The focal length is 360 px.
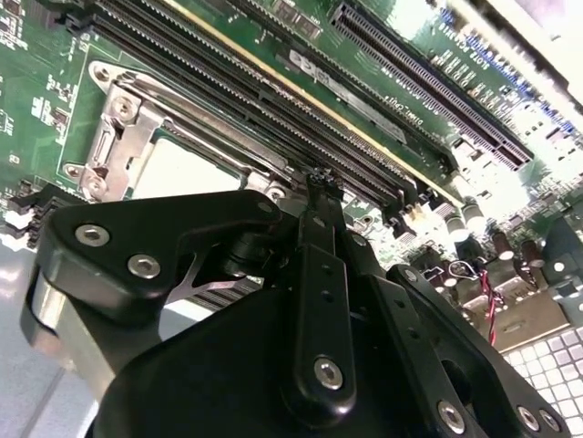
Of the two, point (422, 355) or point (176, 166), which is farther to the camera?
point (176, 166)

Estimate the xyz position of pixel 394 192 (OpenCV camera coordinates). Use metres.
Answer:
(0.044, -0.011, 0.153)

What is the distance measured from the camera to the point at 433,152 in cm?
13.6

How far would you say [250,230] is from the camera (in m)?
0.105

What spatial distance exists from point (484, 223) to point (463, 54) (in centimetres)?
7.2

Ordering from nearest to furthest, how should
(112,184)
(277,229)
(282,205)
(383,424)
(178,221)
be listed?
(383,424) → (178,221) → (277,229) → (282,205) → (112,184)

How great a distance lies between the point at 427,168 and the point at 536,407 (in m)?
0.073

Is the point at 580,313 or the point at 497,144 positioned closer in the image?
the point at 497,144

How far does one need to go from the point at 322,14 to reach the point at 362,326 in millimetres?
96

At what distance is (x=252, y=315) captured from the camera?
0.256 ft

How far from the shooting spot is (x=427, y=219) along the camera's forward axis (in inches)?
5.69

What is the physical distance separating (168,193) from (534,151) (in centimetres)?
15.2

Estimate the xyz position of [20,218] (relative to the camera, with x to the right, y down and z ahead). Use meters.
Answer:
(-0.127, 0.001, 0.167)

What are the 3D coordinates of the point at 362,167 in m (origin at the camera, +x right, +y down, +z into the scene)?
(0.029, -0.020, 0.148)

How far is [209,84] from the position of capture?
0.427ft

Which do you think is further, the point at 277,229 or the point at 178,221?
the point at 277,229

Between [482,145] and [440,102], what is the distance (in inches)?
1.04

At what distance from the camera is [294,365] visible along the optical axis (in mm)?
62

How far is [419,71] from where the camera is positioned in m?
0.113

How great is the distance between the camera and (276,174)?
15.6cm

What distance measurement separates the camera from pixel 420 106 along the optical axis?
0.132 metres

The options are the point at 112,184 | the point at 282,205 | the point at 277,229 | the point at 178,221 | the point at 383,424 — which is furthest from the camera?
the point at 112,184

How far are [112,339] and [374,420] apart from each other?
2.02 inches
